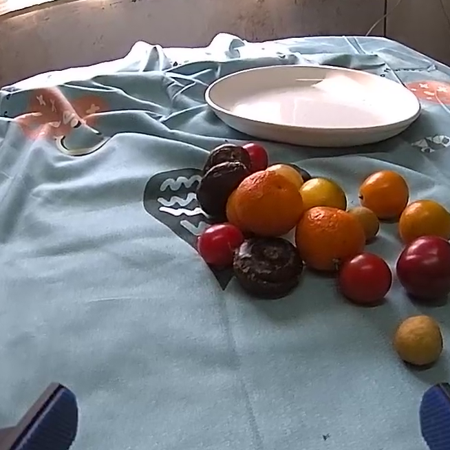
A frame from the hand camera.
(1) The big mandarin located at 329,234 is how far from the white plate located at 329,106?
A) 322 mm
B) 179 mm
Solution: A) 322 mm
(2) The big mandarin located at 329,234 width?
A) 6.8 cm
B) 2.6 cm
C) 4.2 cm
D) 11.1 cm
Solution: C) 4.2 cm
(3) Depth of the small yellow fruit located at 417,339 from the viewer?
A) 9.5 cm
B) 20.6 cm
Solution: B) 20.6 cm
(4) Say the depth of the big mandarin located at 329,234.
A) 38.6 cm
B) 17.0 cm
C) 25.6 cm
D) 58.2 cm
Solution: C) 25.6 cm
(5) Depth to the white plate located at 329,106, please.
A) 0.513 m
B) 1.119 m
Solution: A) 0.513 m
